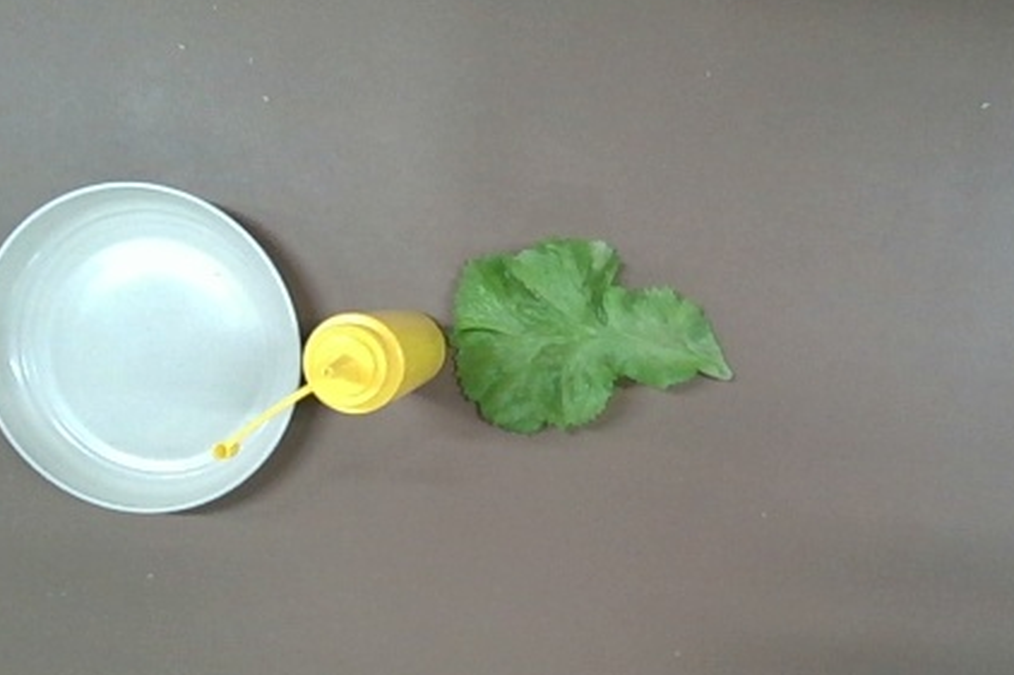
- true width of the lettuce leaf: 6 inches.
